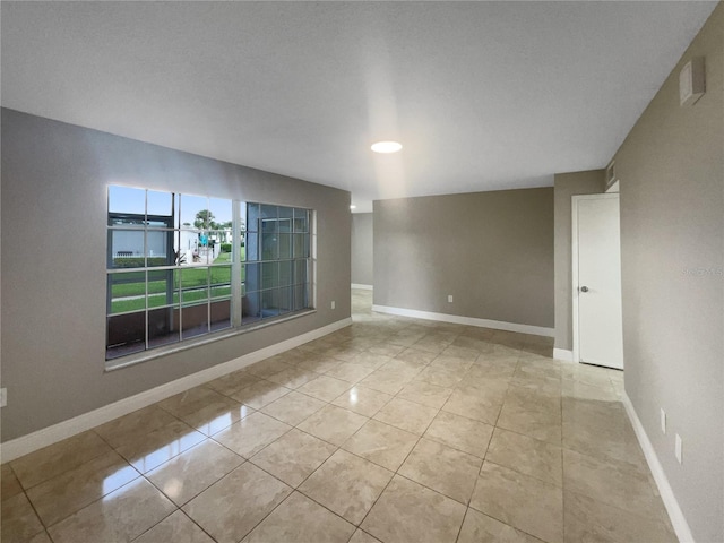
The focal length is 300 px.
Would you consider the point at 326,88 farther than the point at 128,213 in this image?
No

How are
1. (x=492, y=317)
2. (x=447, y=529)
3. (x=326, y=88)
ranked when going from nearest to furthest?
(x=447, y=529) → (x=326, y=88) → (x=492, y=317)

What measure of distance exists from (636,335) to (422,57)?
251 cm

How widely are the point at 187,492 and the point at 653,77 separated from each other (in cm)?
357

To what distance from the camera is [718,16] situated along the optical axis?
46.8 inches

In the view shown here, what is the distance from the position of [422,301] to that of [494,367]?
252 centimetres

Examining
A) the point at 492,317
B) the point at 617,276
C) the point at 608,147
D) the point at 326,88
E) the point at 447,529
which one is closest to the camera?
the point at 447,529

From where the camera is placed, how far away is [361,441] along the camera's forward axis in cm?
225

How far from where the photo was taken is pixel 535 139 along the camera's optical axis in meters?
2.71

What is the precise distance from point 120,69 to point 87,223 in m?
1.35

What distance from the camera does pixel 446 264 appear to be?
584 cm

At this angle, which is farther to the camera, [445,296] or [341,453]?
[445,296]

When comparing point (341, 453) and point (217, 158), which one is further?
point (217, 158)

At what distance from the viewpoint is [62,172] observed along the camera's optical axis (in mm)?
2256

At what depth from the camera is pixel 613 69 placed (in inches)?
64.6

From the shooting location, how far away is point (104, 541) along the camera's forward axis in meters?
1.48

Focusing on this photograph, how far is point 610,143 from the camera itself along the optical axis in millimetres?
2750

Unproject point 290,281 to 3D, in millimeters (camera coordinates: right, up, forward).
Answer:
(-1092, -146, 4629)

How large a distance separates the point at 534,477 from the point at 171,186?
3720mm

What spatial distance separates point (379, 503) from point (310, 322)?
10.3ft

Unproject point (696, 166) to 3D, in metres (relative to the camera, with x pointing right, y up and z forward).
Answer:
(1.52, 0.48, 1.39)

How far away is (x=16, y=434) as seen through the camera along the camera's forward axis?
2.07 meters

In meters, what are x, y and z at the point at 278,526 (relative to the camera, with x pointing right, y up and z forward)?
(-0.43, -1.31, 1.56)
